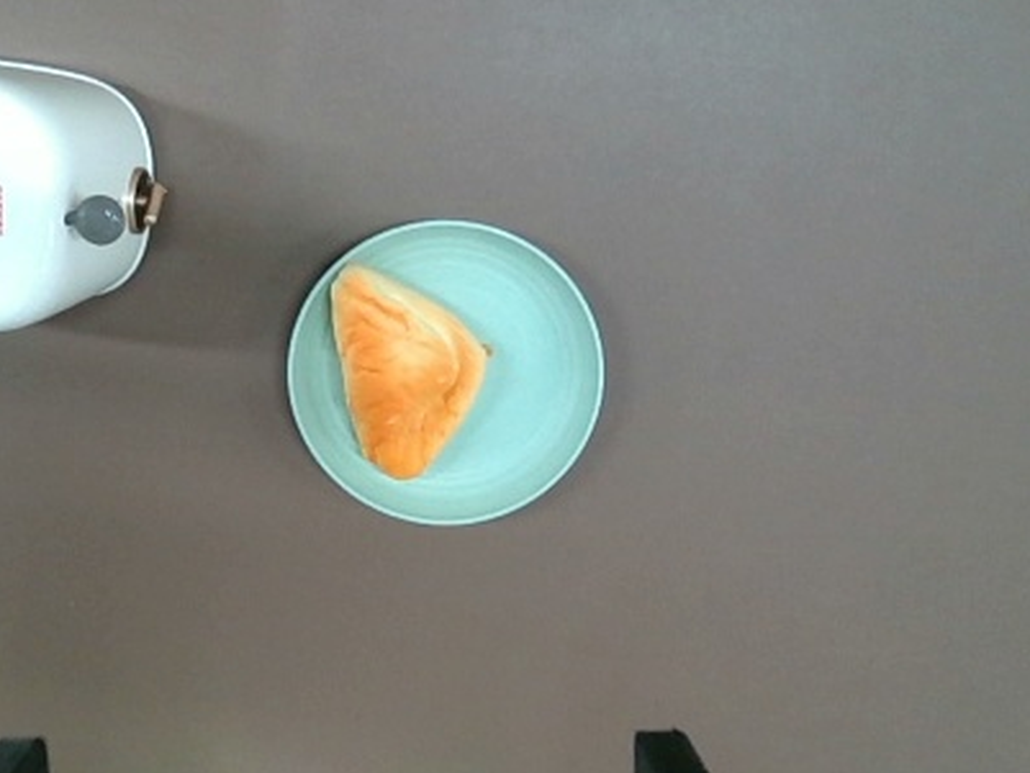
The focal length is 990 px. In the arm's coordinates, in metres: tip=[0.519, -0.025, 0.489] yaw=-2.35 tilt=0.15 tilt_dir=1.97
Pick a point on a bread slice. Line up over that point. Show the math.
Bread slice: pixel (412, 363)
Spot straight below the gripper: (444, 267)
Offset right in the image: about -0.019 m
Offset up in the image: about -0.052 m
Image right, in the arm's axes = (cos(yaw), sin(yaw)) = (cos(-2.35), sin(-2.35)) = (-0.703, -0.711)
Image up, in the arm's axes = (-sin(yaw), cos(yaw)) = (0.711, -0.703)
Move = offset right * image right + offset up * image up = -0.019 * (-0.703, -0.711) + (-0.052) * (0.711, -0.703) = (-0.024, 0.050) m
Target = tip + move = (0.519, -0.025) + (-0.024, 0.050) = (0.495, 0.025) m
Length of the move = sqrt((-0.024)^2 + 0.050^2) = 0.055 m
Already lined up (within 0.02 m)? 0.055 >= 0.02, so no
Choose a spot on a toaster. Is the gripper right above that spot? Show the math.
Toaster: pixel (29, 217)
Spot straight below the gripper: (444, 267)
Offset right in the image: about -0.193 m
Offset up in the image: about 0.050 m
Image right, in the arm's axes = (cos(yaw), sin(yaw)) = (cos(-2.35), sin(-2.35)) = (-0.703, -0.711)
Image up, in the arm's axes = (-sin(yaw), cos(yaw)) = (0.711, -0.703)
Move = offset right * image right + offset up * image up = -0.193 * (-0.703, -0.711) + 0.050 * (0.711, -0.703) = (0.171, 0.102) m
Target = tip + move = (0.519, -0.025) + (0.171, 0.102) = (0.690, 0.077) m
Length of the move = sqrt(0.171^2 + 0.102^2) = 0.199 m
Lined up (within 0.02 m)? 0.199 >= 0.02, so no
